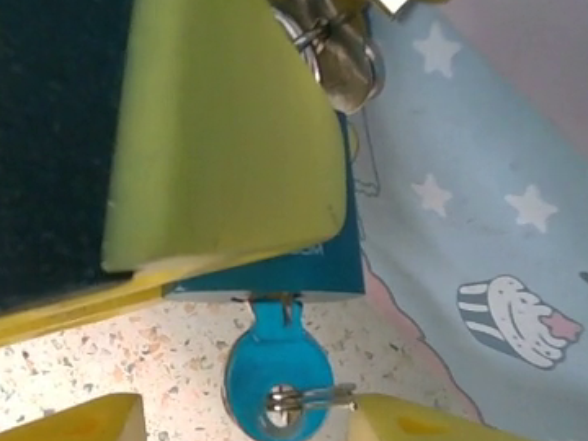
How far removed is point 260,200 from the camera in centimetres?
5.5

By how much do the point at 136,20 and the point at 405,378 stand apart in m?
0.145

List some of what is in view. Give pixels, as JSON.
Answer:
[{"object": "small key ring", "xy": [312, 399]}]

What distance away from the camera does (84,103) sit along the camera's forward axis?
41mm

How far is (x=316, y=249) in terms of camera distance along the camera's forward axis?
7.5 centimetres

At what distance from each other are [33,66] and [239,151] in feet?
0.059

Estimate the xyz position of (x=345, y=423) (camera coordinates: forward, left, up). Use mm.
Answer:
(169, -13, -52)

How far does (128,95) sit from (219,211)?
0.011 metres

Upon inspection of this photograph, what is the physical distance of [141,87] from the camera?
4.3 centimetres

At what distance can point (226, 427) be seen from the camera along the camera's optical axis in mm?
167

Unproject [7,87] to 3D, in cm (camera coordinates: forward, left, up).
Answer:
(3.8, 1.8, 0.8)

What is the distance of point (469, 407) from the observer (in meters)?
0.162

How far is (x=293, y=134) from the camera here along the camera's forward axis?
0.063m

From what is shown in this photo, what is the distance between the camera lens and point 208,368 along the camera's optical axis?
0.169 metres

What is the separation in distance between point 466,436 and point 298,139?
0.137 feet
